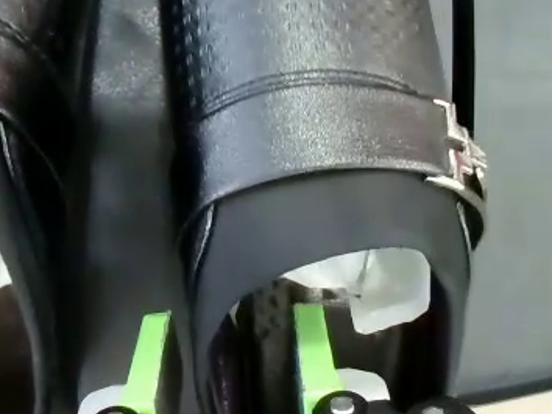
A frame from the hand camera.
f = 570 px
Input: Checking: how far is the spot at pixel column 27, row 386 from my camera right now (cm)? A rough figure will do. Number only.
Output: 17
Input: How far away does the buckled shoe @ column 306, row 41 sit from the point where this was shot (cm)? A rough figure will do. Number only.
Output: 13
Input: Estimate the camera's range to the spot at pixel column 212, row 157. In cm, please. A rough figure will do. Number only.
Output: 13
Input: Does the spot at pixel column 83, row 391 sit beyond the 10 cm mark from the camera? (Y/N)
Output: Y
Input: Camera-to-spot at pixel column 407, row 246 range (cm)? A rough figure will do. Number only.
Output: 12
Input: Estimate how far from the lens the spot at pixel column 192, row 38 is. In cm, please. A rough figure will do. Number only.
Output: 14
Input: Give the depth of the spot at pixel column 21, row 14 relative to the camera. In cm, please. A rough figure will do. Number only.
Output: 13
